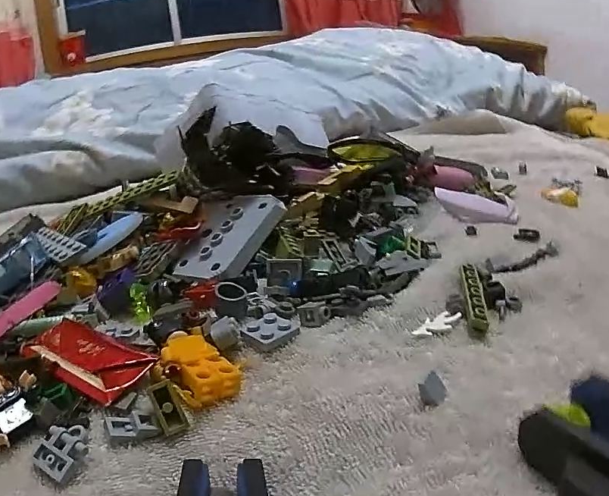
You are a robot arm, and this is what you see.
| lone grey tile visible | Yes |
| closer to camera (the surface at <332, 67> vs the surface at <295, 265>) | The surface at <295, 265> |
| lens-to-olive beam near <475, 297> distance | 182mm |
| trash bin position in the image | Trash bin not found |
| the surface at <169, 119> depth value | 614mm |
